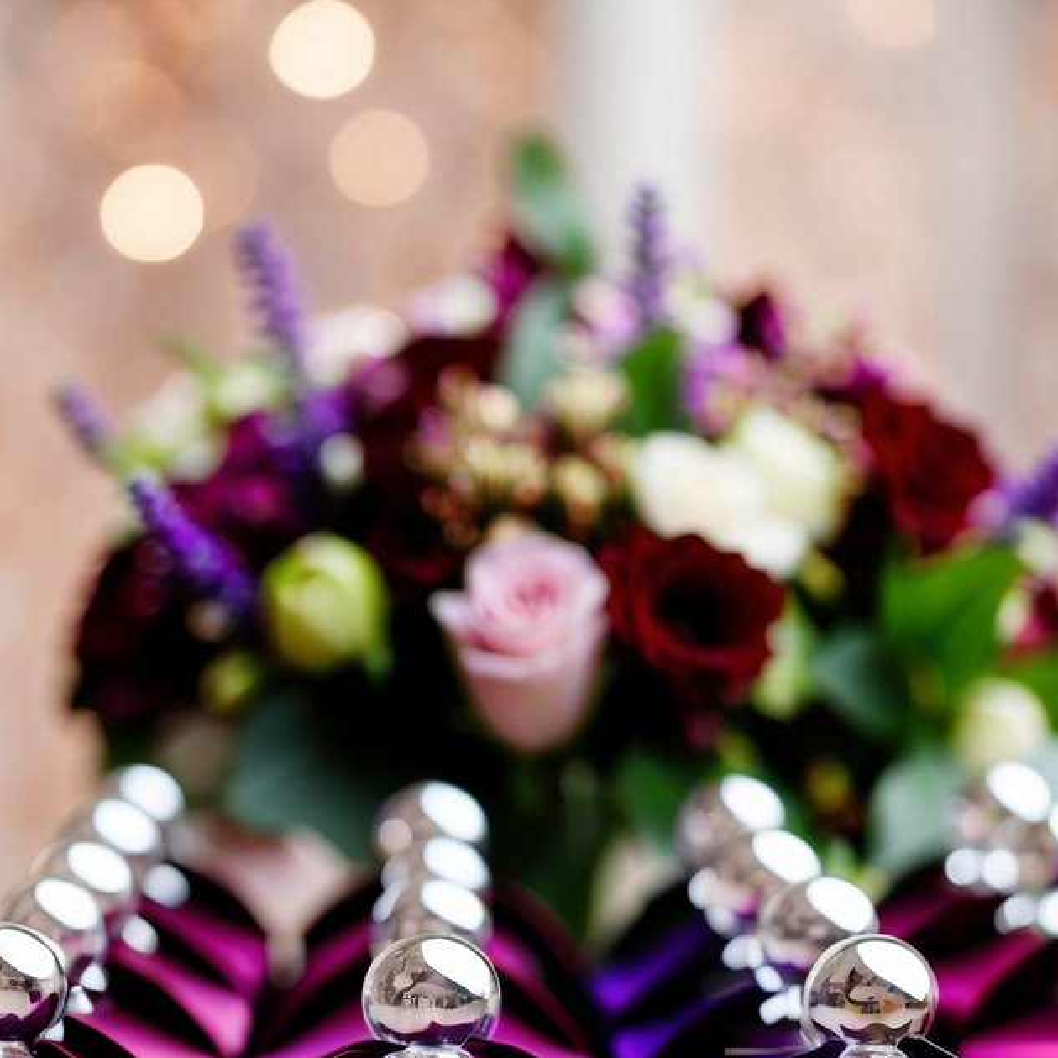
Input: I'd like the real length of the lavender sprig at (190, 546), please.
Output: 4.1cm
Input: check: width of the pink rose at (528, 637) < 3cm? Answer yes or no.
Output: no
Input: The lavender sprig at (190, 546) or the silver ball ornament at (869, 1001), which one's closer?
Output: the silver ball ornament
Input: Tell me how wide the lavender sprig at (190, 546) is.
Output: 1.1cm
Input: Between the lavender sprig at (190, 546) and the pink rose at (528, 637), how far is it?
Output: 8.7cm
